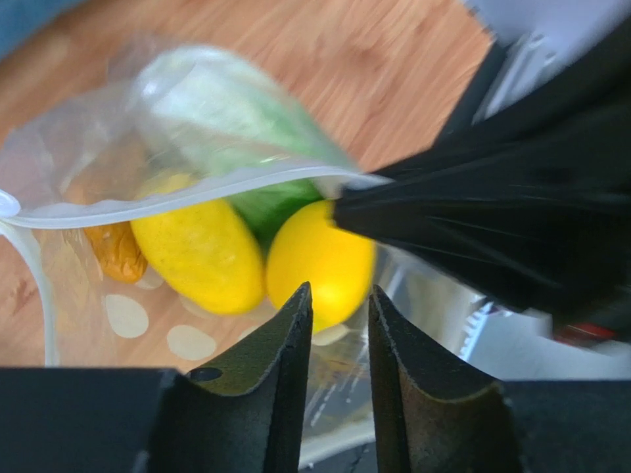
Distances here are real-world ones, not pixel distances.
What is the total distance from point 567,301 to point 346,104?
12.96 inches

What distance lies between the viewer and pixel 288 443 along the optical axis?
0.087m

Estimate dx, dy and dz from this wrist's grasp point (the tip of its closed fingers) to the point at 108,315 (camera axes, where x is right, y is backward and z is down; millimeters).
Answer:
(-159, -170, 37)

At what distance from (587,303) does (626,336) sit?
16 millimetres

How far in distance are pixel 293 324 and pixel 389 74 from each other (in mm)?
395

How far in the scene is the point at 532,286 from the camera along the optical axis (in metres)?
0.142

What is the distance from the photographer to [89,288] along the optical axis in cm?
31.1

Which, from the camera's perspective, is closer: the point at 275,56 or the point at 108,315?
the point at 108,315

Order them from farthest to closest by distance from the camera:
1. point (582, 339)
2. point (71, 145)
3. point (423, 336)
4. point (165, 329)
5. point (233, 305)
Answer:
1. point (165, 329)
2. point (71, 145)
3. point (233, 305)
4. point (582, 339)
5. point (423, 336)

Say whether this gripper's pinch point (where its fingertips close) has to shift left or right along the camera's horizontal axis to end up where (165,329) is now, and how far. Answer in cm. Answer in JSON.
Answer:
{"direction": "left", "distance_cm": 12.4}

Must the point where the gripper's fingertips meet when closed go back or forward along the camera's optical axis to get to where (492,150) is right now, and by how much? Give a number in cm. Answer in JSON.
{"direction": "back", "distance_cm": 3.1}

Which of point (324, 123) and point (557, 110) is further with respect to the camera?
point (324, 123)

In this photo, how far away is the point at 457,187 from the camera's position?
0.122 m

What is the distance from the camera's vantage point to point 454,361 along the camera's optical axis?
0.083 m

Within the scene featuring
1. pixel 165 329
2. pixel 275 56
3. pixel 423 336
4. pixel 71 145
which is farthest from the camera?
pixel 275 56

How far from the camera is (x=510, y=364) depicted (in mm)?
481

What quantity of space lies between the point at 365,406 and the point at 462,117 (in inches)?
13.22

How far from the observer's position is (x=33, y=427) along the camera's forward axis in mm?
32

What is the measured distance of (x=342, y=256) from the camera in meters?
0.250

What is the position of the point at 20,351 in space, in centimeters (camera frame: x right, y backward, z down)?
(-19.8, -29.7, 7.8)

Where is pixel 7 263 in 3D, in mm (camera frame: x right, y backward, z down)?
(-207, -298, 18)

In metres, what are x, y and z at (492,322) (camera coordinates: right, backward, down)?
(0.203, -0.474, 0.099)

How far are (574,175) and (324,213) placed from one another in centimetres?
17.2

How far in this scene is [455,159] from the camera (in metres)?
0.126

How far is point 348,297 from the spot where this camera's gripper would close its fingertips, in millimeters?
106

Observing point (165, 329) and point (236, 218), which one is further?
point (165, 329)

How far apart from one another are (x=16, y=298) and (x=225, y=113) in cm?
19.0
